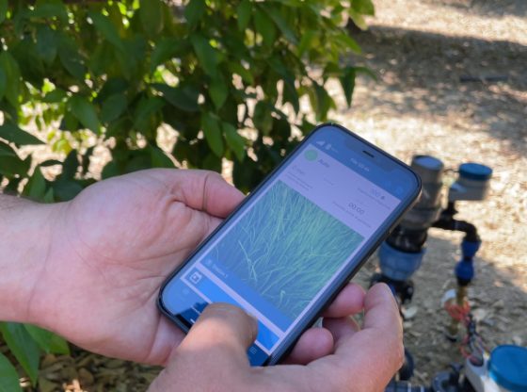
pixel (39, 209) / the smartphone near (295, 239) distance: 15.2 centimeters
measured depth of the smartphone: 55.3 centimeters
pixel (39, 209) distance to camera: 55.1 centimeters
depth to pixel (6, 229): 54.1 centimeters
distance from camera to pixel (80, 254): 53.2 centimeters
